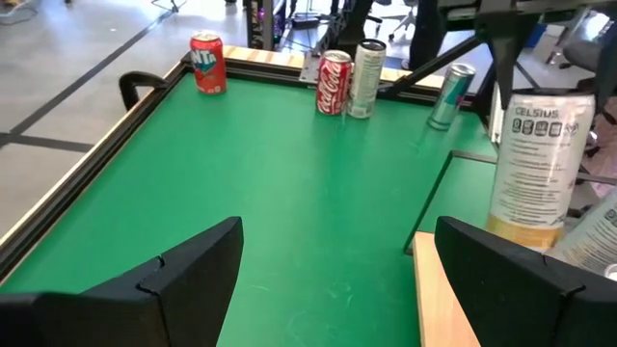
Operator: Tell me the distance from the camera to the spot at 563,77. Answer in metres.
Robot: 2.98
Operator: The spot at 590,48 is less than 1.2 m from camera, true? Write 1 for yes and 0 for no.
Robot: 0
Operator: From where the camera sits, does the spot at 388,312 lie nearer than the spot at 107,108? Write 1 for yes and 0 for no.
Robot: 1
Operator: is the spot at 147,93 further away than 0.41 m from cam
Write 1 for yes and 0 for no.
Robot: 1
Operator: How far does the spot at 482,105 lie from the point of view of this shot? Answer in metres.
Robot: 0.73
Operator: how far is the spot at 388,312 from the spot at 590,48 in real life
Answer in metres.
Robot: 2.01
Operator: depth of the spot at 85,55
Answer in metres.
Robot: 2.52
